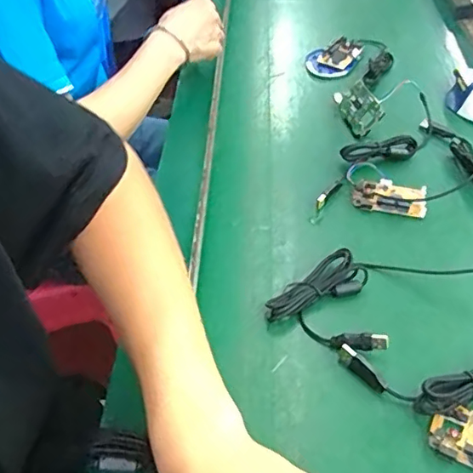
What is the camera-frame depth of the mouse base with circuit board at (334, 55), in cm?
80.3
